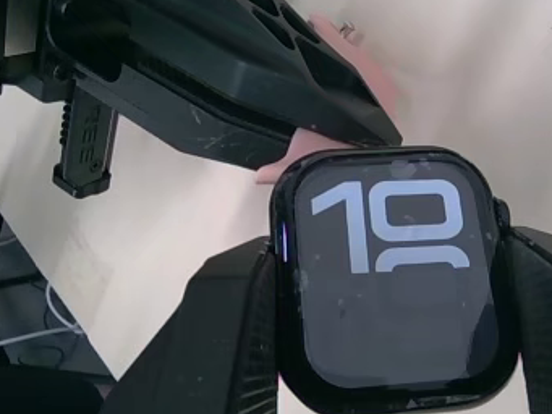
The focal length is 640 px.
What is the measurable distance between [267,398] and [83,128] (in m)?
0.102

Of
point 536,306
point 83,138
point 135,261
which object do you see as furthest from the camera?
point 135,261

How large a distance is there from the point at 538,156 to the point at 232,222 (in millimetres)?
110

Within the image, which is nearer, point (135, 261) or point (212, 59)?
point (212, 59)

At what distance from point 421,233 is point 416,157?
0.012 meters

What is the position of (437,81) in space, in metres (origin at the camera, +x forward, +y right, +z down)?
(0.172, 0.045, -0.035)

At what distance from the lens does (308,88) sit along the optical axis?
10.6 centimetres

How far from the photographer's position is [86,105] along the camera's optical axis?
15.5 centimetres

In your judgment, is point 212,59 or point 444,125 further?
point 444,125

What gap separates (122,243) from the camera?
0.885 ft

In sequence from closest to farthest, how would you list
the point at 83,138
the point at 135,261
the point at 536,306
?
the point at 536,306 < the point at 83,138 < the point at 135,261

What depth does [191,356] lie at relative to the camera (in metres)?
0.067

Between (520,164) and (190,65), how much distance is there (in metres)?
0.089

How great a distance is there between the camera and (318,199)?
0.312 ft

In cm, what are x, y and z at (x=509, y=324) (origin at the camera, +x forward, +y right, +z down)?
(9.0, 3.4, 1.7)

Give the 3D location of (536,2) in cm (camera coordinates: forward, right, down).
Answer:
(15.5, 6.6, -5.2)

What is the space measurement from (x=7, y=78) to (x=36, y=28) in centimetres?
1.1

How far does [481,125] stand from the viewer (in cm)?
16.2

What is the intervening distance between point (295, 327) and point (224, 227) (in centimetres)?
13.8

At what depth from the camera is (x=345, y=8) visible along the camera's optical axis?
200 millimetres

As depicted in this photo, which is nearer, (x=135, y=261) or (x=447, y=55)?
(x=447, y=55)

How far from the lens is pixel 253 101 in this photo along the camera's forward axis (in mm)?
106

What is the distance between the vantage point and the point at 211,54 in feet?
0.345
